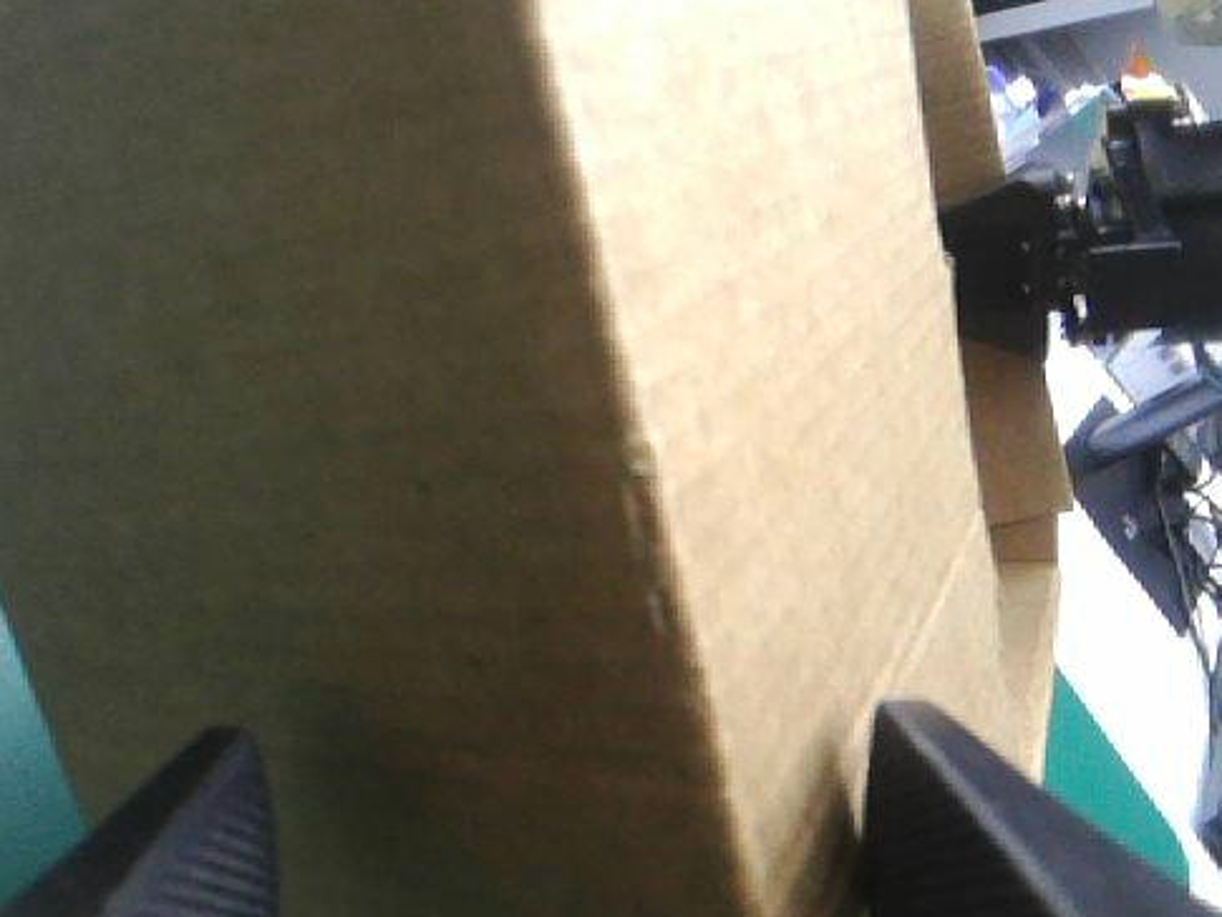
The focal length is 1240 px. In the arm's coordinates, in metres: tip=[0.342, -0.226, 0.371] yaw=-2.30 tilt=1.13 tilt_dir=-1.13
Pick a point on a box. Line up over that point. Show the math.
Box: at (457, 396)
Where the gripper would land: (568, 806)
Error right in the image ≈ -0.031 m
Error up in the image ≈ 0.019 m
Image right, in the arm's axes = (cos(yaw), sin(yaw)) = (cos(-2.30), sin(-2.30)) = (-0.666, -0.746)
Image up, in the arm's axes = (-sin(yaw), cos(yaw)) = (0.746, -0.666)
Move = error right · image right + error up · image up = -0.031 · (-0.666, -0.746) + 0.019 · (0.746, -0.666) = (0.035, 0.010) m
Target = tip + move = (0.342, -0.226) + (0.035, 0.010) = (0.377, -0.216) m
Distance to move = √(0.035² + 0.010²) = 0.036 m
Lined up before the move (within 0.02 m)? 0.036 ≥ 0.02, so no
